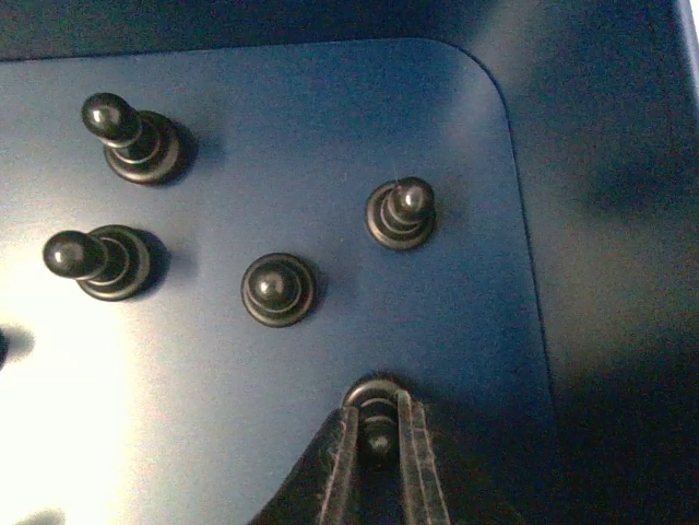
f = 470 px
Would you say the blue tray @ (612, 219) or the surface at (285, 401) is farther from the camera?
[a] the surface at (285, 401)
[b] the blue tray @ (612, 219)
[a]
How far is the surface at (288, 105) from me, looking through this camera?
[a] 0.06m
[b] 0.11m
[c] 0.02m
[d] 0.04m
[b]
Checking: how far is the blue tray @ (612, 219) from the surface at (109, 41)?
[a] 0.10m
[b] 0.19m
[a]
